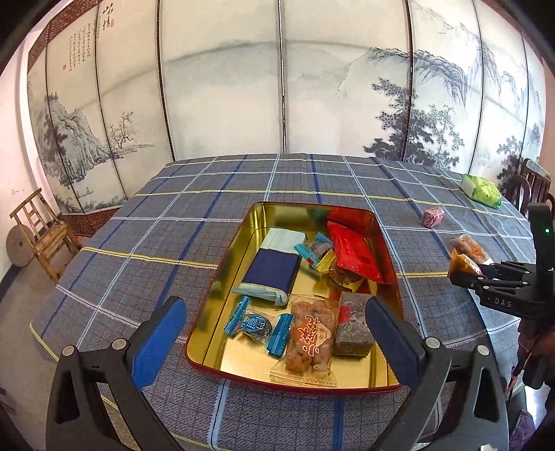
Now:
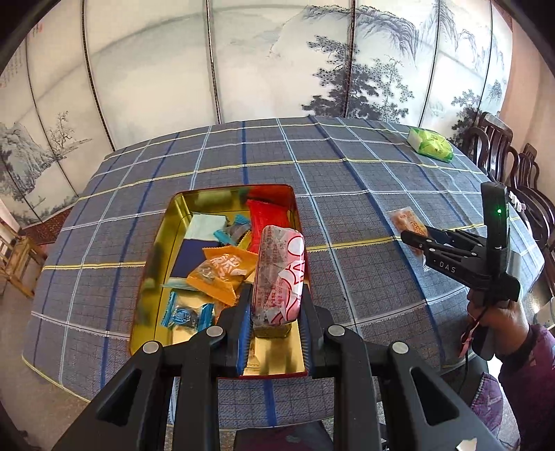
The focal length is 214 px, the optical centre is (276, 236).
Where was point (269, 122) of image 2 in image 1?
[335, 158]
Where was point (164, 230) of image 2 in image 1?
[239, 237]
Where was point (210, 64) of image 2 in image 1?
[280, 94]
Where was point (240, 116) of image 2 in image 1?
[306, 149]
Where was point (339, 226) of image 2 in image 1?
[410, 257]
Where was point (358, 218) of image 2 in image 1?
[426, 252]
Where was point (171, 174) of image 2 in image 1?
[242, 189]
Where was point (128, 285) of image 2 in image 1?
[185, 284]
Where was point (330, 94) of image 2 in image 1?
[390, 138]
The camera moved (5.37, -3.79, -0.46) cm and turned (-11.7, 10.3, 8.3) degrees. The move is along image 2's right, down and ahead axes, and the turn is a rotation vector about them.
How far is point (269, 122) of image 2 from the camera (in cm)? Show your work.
Match in image 1: (335, 158)
Lens distortion: too large to triangulate
Depth ≈ 57.7 cm
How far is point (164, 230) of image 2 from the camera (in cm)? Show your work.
Match in image 1: (239, 237)
Lens distortion: too large to triangulate
Depth ≈ 25.3 cm
